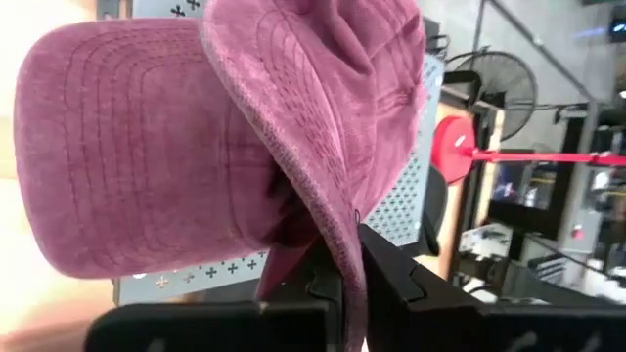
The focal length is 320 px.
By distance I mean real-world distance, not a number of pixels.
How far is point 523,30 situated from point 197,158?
3.69 m

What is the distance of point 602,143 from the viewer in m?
0.94

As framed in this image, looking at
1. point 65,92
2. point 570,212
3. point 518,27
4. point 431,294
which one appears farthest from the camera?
point 518,27

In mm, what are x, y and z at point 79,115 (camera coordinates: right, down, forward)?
(-71, -19, 94)

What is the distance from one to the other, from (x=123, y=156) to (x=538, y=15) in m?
4.01

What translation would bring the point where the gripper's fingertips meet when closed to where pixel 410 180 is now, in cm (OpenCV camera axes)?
(9.6, -1.8, 24.6)

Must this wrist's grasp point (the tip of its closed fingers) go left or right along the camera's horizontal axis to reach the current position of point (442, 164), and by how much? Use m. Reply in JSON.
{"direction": "right", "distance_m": 0.243}

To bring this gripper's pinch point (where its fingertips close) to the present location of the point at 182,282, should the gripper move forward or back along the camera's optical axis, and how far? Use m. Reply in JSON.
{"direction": "forward", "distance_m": 0.089}

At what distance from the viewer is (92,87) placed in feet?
0.31

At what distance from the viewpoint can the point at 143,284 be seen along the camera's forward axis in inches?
7.30

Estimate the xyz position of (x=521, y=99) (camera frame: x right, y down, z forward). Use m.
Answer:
(1.163, -0.451, 1.768)

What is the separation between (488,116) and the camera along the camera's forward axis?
74.3cm

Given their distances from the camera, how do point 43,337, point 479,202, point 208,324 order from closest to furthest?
point 208,324 → point 43,337 → point 479,202

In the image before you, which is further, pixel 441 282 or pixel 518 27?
pixel 518 27

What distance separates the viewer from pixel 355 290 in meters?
0.08

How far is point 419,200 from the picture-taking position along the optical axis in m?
0.38

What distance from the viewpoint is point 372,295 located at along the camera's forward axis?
0.08 m

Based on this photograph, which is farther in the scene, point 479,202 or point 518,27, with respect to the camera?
point 518,27

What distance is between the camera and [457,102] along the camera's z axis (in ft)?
2.15

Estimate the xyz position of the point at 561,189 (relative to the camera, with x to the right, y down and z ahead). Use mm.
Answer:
(752, 30, 956)

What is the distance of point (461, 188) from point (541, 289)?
0.27 meters

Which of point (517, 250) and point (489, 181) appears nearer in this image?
point (489, 181)

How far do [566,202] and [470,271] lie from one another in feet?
1.44

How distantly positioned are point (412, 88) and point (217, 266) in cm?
16.3

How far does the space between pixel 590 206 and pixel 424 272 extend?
136.8cm

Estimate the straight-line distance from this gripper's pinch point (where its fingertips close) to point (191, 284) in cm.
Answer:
13.8

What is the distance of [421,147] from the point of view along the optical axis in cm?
35.8
